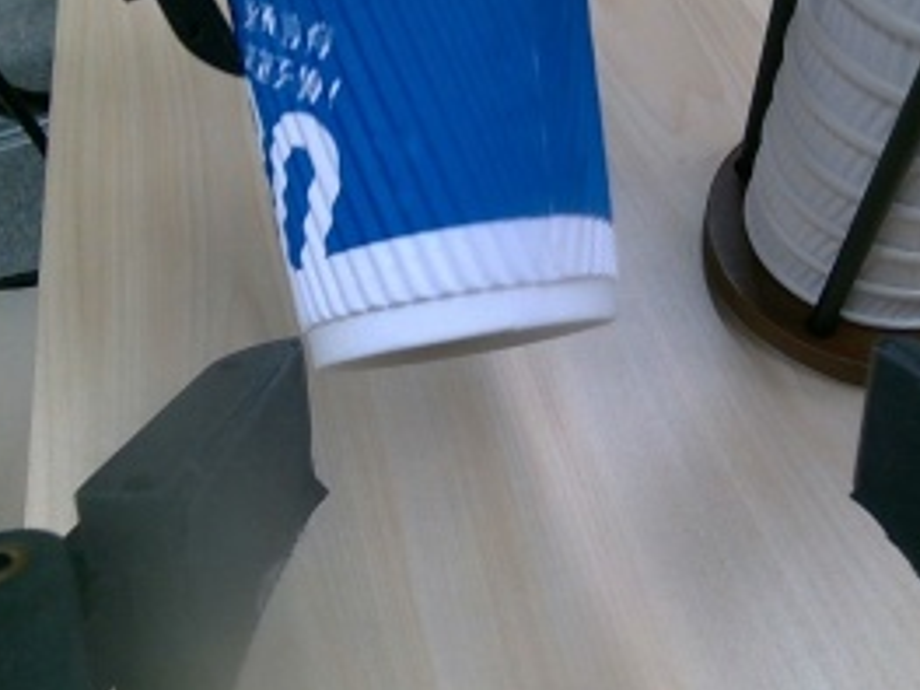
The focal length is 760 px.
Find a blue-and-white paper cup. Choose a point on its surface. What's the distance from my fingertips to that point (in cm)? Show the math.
Where the fingertips would meet: at (576, 379), depth ≈ 11.2 cm
Blue-and-white paper cup: at (411, 15), depth ≈ 11.2 cm
Forward = object depth - fingertip depth = 11.2 - 11.2 = 0.0 cm
Right of the fingertips ≈ -2.4 cm
Down from the fingertips ≈ -5.3 cm
Total distance = √(forward² + right² + down²) = √(0.0² + (-2.4)² + (-5.3)²) = 5.8 cm
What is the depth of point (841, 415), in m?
0.217
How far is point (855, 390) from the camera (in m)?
0.220
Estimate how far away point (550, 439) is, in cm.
22.2
